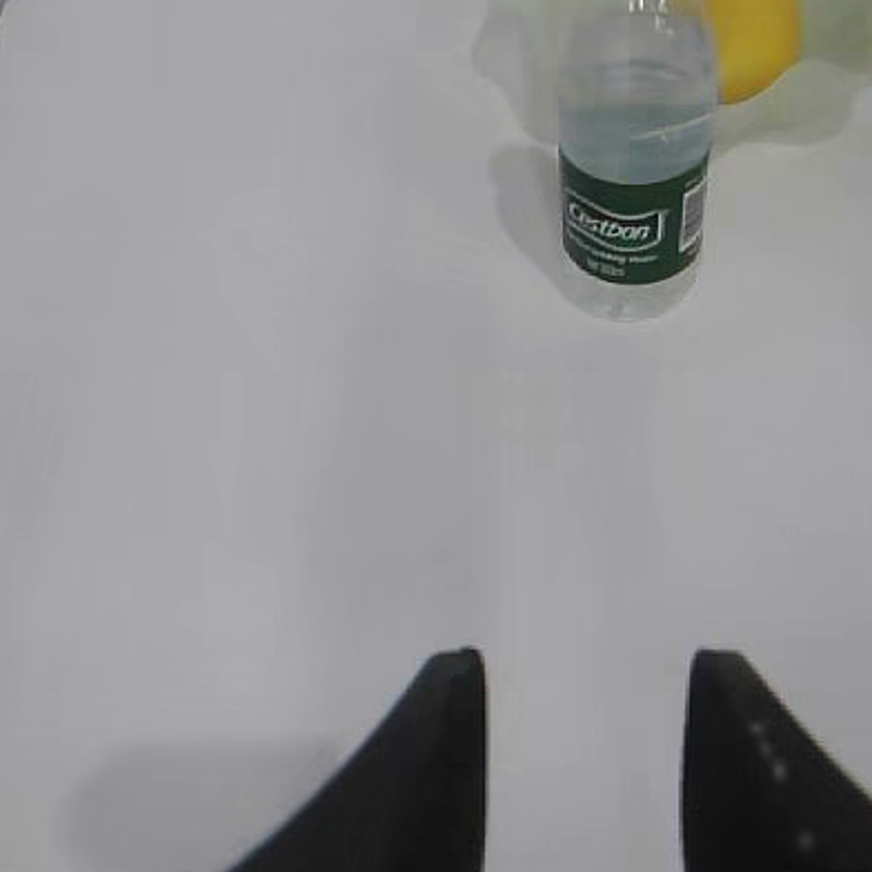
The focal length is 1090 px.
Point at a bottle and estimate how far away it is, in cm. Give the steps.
Location: (639, 54)
Opposite edges: (559, 132), (710, 132)
Apparent size = 710 - 559 = 151 px
Actual size ≈ 5.6 cm
Distance from the camera = focal length · actual size / apparent size = 1090 · 5.6 / 151 = 40.4 cm
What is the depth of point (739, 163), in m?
0.528
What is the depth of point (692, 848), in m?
0.110
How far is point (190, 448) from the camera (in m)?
0.433
